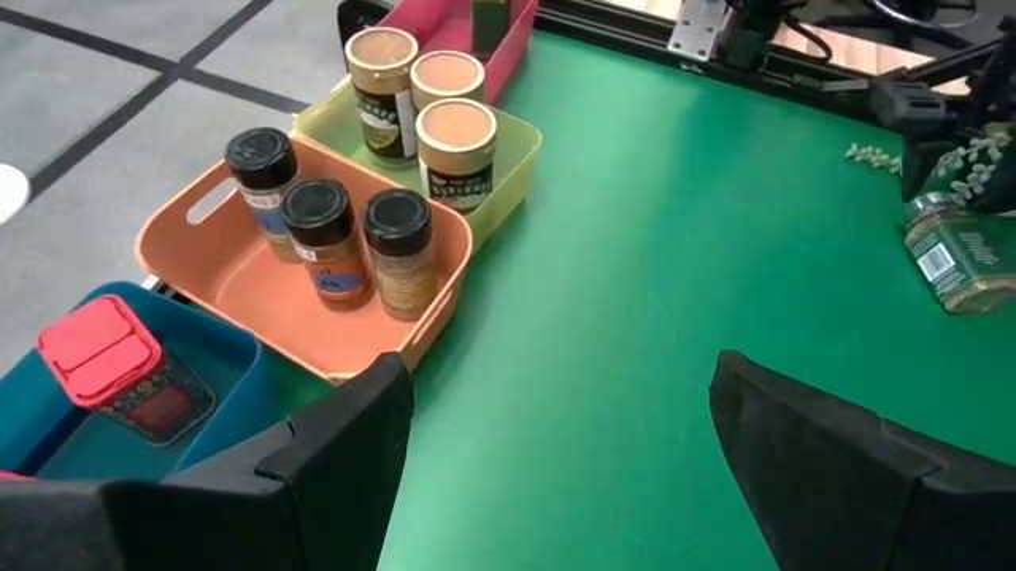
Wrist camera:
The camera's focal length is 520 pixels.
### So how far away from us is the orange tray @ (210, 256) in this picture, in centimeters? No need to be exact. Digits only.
40

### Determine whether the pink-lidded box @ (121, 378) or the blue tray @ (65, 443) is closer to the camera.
pink-lidded box

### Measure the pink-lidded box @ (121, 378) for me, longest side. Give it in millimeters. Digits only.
101

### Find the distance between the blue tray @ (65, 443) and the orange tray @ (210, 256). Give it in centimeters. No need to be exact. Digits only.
16

